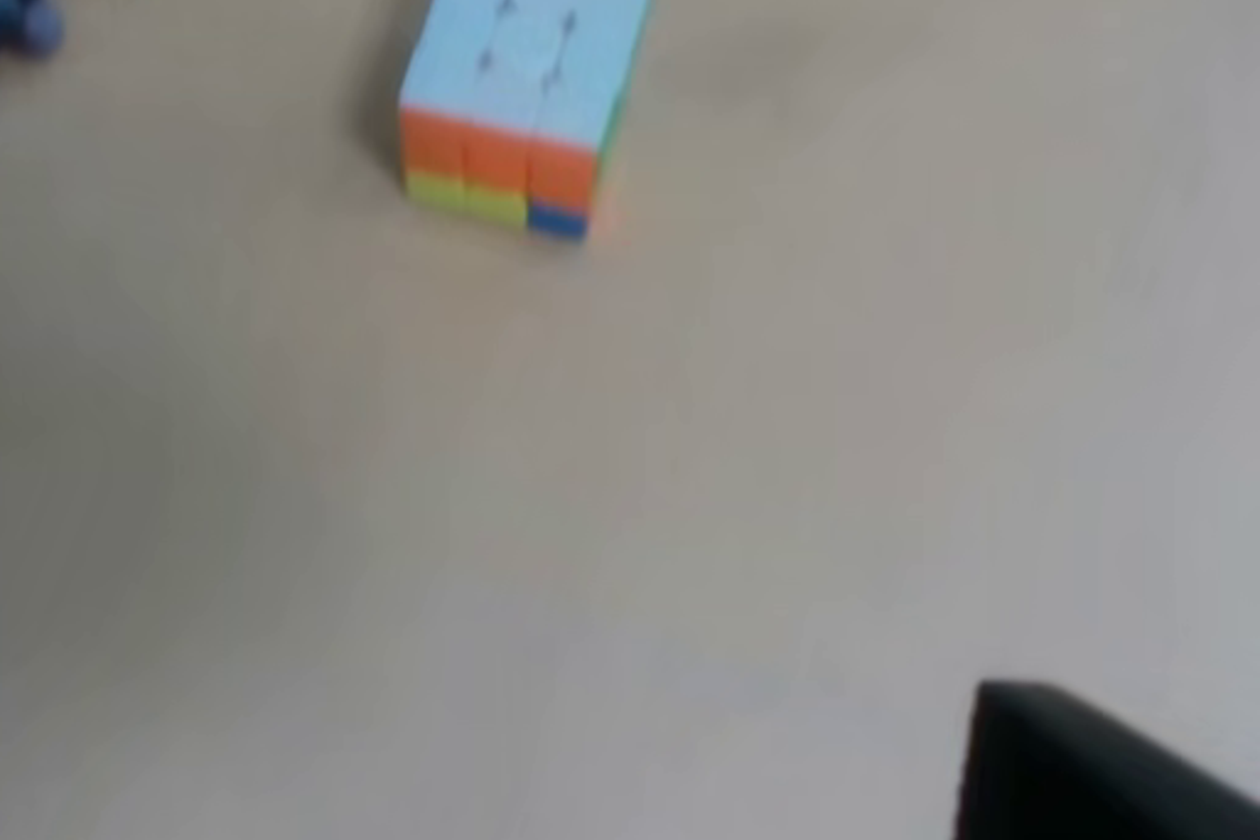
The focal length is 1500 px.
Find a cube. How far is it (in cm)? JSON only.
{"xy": [519, 72], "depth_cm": 38.3}
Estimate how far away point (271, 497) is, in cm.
40.7
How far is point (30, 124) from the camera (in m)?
0.440
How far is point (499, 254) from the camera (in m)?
0.425
